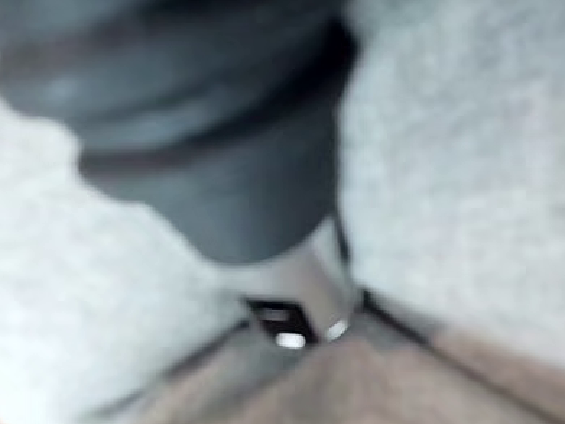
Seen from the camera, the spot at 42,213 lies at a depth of 81 mm.
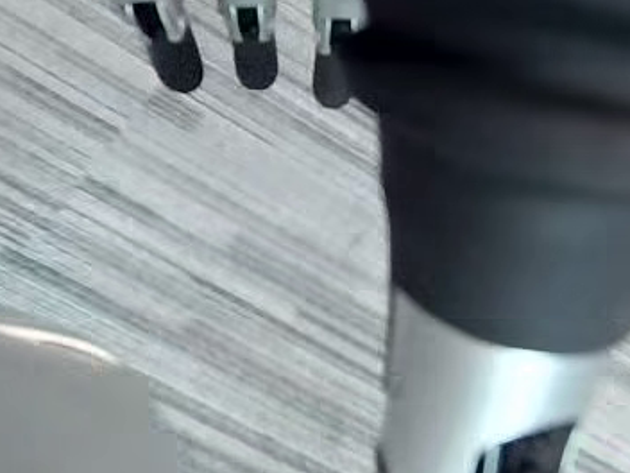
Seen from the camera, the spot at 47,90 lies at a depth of 510 mm.
